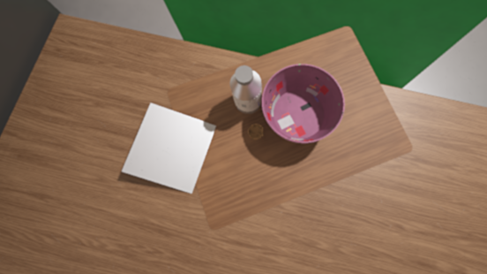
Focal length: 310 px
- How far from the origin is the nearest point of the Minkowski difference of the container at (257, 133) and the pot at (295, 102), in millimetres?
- 20 mm.
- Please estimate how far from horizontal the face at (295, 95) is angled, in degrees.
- 2 deg.
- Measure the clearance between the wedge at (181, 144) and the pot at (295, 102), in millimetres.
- 109 mm.
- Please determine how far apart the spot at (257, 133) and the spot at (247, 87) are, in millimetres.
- 127 mm.
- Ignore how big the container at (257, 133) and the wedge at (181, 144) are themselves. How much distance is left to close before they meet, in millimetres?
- 67 mm.
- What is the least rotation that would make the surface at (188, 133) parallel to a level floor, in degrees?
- 14 deg.
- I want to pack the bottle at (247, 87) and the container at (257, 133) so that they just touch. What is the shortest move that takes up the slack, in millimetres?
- 26 mm.
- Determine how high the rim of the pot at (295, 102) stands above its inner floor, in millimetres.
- 76 mm.
